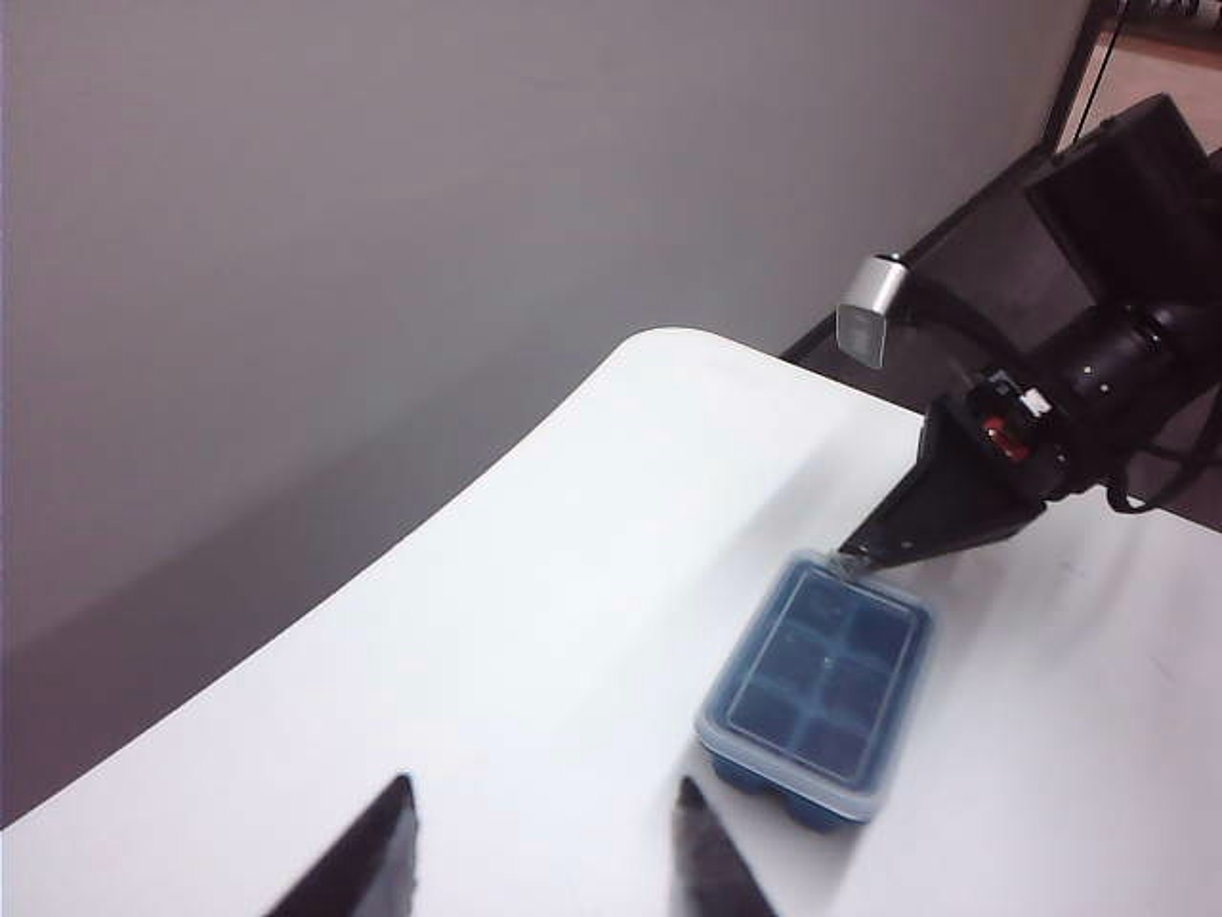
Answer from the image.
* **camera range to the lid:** 34 centimetres
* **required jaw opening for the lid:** 7 centimetres
